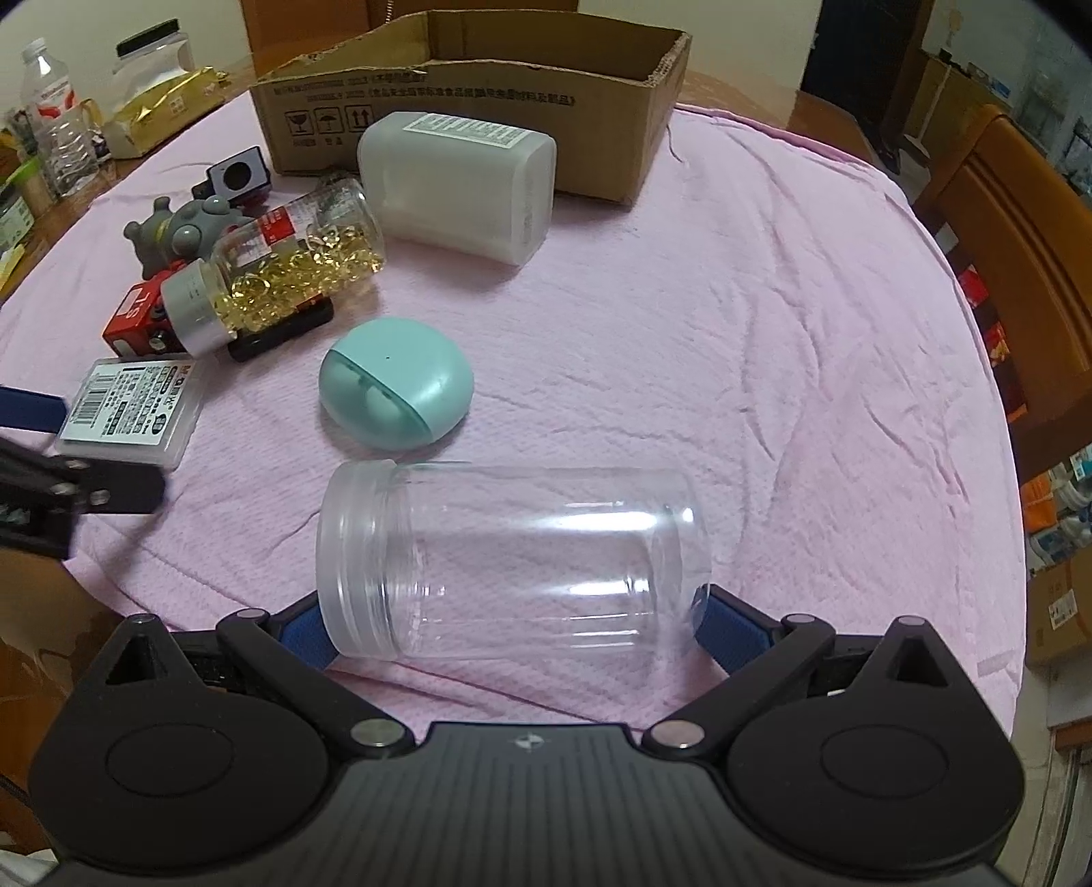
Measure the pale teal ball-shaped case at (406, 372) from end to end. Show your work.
True size ~ 4.8 cm
Edges: (349, 431), (444, 335)
Size in the image = sqrt((444 - 349)**2 + (431 - 335)**2) = 135 px
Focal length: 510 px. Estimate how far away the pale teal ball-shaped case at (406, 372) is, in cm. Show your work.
Distance from the camera = focal length * true size / size in the image = 510 * 4.8 / 135 = 18.1 cm
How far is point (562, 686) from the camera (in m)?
0.136
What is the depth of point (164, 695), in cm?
5.3
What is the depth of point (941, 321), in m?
0.226
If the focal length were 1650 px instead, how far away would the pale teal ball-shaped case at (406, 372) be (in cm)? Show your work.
Distance from the camera = focal length * true size / size in the image = 1650 * 4.8 / 135 = 58.7 cm
